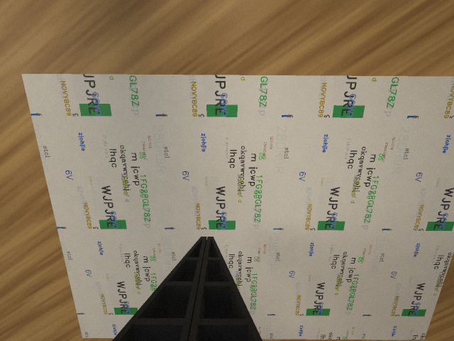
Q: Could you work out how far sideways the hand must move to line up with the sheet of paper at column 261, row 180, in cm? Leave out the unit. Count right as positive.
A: +3.5
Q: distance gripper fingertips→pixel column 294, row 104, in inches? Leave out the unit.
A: 4.1
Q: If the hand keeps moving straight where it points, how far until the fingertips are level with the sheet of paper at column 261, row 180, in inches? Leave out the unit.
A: 1.1
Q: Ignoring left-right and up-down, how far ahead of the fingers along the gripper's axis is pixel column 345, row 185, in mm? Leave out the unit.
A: 29
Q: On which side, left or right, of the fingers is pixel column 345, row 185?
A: right
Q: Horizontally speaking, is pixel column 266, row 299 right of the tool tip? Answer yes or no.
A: yes
